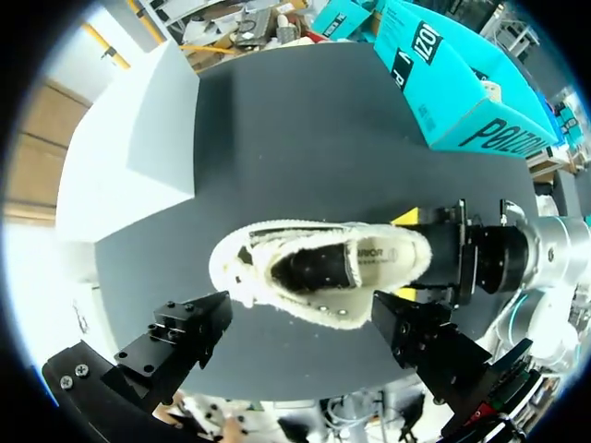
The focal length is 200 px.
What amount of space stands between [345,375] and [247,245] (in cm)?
24.6

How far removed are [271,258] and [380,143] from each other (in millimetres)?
230

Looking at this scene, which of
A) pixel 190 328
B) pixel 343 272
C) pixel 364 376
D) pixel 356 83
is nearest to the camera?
pixel 190 328

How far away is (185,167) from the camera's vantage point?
24.8 centimetres

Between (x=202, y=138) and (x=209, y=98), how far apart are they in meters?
0.100

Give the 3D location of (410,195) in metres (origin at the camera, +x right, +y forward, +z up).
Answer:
(0.158, 0.249, 0.046)

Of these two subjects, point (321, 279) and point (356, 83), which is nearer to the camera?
point (321, 279)

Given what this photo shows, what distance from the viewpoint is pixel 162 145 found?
0.189 meters

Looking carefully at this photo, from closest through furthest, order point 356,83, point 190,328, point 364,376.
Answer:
point 190,328, point 364,376, point 356,83

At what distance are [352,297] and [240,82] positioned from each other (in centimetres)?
39.7

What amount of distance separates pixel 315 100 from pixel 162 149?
242 mm

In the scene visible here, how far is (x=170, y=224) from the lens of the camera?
0.269 metres

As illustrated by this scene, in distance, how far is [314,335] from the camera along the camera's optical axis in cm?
24.1

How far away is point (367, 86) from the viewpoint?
10.53 inches

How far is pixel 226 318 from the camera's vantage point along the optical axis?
92mm

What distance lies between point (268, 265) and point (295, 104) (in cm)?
25.5

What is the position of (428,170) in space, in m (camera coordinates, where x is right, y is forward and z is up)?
(0.198, 0.249, 0.088)

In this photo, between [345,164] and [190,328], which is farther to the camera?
[345,164]

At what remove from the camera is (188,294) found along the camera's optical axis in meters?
0.258

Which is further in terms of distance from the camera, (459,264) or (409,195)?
(409,195)

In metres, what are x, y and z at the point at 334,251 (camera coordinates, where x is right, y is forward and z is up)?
(0.031, 0.177, -0.023)

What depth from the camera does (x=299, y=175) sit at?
10.31 inches

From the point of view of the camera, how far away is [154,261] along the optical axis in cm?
26.7
